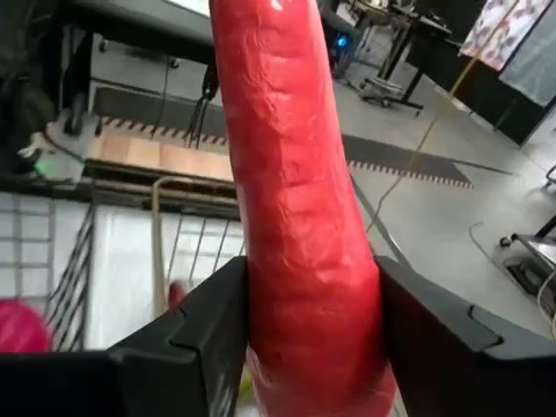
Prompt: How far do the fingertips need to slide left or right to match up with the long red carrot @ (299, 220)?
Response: Left: 4 mm

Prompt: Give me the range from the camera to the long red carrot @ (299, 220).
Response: 92 mm

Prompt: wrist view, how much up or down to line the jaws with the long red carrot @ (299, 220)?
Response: Up: 21 mm

